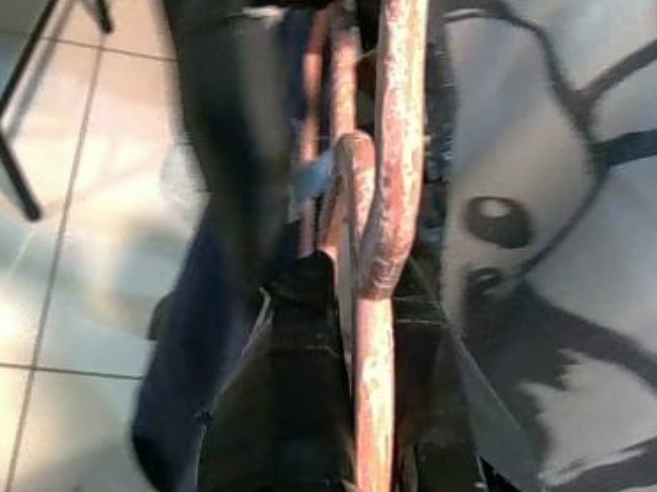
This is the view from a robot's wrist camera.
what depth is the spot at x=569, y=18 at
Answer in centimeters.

Close to 27.4 cm.

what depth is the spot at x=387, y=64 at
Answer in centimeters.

Close to 6.4 cm.

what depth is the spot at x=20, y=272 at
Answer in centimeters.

Close to 91.0 cm.

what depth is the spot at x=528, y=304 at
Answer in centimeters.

Close to 31.9 cm.

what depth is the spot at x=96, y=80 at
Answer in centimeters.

Close to 110.9 cm.

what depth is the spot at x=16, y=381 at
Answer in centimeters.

Close to 83.9 cm.

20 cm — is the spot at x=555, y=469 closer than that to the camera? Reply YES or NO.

NO

